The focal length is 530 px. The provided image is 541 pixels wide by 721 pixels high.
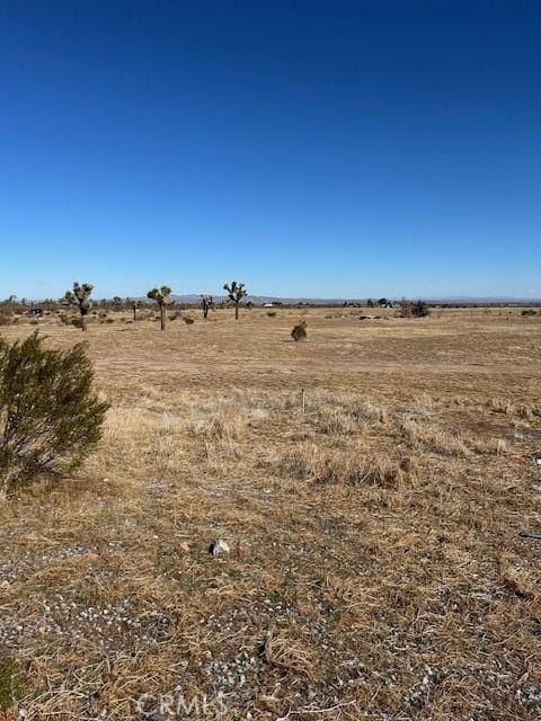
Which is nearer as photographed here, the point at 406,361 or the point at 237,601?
the point at 237,601

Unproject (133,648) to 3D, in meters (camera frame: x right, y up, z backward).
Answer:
(-0.92, -1.93, -3.57)

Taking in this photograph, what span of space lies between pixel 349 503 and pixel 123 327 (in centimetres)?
5510

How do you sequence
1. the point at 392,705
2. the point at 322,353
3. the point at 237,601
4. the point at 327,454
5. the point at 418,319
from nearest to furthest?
the point at 392,705, the point at 237,601, the point at 327,454, the point at 322,353, the point at 418,319

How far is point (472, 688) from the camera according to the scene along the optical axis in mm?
3295

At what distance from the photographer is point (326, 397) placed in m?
15.1

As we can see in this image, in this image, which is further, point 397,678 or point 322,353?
point 322,353

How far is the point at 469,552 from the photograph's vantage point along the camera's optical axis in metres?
5.21

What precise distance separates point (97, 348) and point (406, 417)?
25.7 meters

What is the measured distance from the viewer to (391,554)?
16.7 feet

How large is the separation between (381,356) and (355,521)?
24.7 m

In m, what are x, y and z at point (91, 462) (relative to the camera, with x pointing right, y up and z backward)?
(-2.64, -1.51, -7.87)

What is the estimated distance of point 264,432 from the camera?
34.4 ft

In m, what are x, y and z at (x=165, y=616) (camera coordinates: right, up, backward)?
(-0.78, -1.90, -3.95)

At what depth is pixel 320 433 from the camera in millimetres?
10461

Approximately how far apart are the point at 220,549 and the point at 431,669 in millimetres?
2239

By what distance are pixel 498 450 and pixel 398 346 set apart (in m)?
27.8

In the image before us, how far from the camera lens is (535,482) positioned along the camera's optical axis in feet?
24.5

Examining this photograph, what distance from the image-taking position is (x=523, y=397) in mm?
16156

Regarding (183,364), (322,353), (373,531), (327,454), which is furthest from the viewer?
(322,353)

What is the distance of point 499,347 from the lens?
35312 mm

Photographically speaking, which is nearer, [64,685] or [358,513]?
[64,685]

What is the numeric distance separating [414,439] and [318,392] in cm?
674
